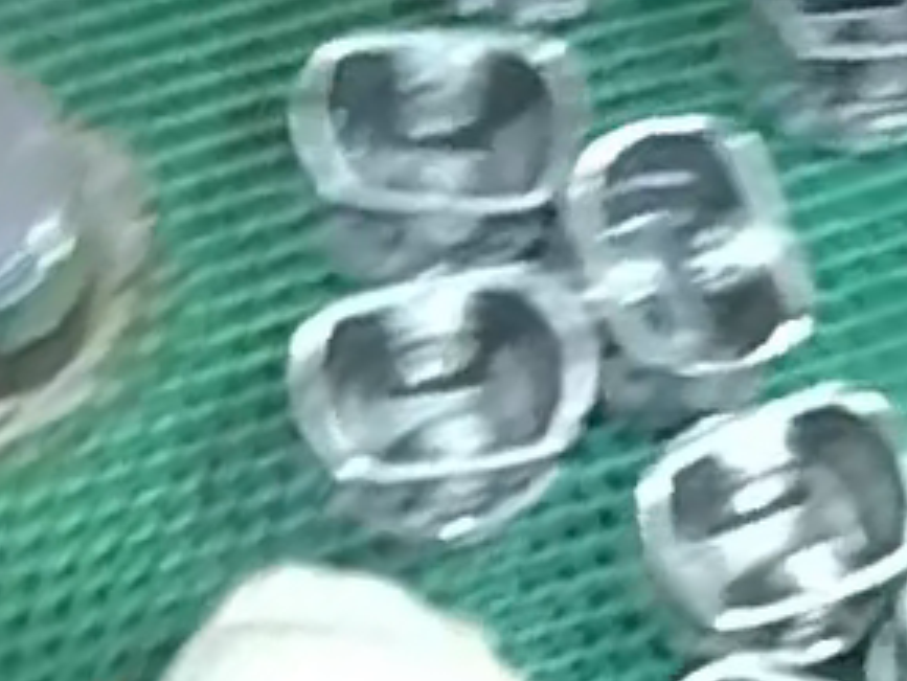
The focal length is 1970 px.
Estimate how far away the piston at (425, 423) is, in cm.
53.5
